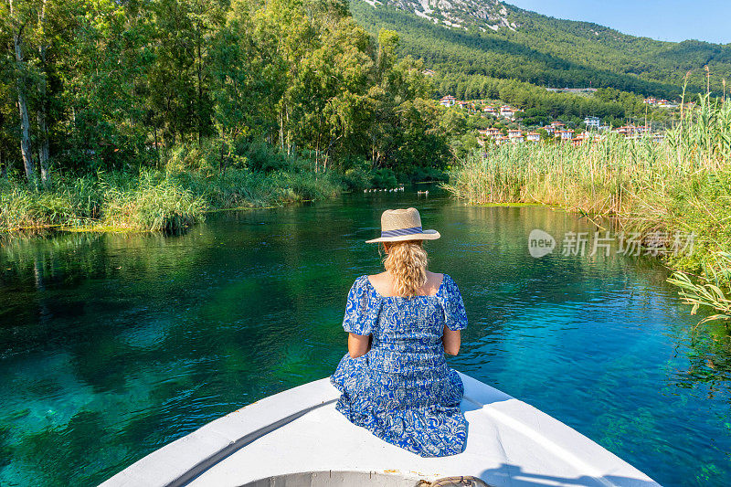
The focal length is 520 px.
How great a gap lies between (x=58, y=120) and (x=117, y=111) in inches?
76.2

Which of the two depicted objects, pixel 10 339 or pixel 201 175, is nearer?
pixel 10 339

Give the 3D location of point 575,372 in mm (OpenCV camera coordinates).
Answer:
(2010, 1235, 4992)

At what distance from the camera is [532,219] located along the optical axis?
16016 mm

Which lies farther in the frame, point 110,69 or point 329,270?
point 110,69

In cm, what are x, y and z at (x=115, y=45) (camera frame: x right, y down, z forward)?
(-867, -688, 1806)

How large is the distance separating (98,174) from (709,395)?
17.4 meters

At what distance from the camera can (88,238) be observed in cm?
1355

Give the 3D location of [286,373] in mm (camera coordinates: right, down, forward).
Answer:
(-757, 1243, 4988)

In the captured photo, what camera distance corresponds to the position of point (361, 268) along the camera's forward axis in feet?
31.1

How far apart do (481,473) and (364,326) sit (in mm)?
887

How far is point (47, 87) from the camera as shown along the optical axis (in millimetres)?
17031

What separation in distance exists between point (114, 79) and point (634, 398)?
18.7 meters

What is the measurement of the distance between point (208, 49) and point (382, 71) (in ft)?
65.4

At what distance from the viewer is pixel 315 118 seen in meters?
34.6

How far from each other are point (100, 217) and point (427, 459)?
15894 millimetres

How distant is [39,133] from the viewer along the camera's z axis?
675 inches

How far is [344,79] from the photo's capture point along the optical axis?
112ft

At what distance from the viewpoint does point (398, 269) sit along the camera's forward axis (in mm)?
2660

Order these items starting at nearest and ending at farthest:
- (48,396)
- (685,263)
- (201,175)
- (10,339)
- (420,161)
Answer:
1. (48,396)
2. (10,339)
3. (685,263)
4. (201,175)
5. (420,161)

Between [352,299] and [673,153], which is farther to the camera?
[673,153]

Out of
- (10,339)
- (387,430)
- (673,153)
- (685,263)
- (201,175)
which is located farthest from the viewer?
(201,175)

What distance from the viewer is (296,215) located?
760 inches
